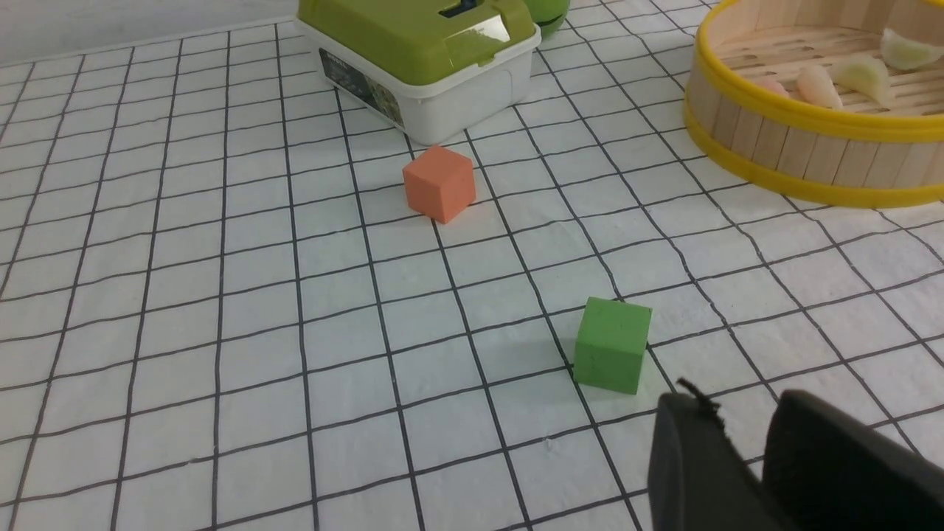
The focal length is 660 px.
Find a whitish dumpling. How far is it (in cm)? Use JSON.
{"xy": [814, 82], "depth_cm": 48.9}
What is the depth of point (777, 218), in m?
0.446
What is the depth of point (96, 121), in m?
0.602
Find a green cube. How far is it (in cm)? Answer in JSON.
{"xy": [614, 323], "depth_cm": 34.7}
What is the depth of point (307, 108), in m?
0.593
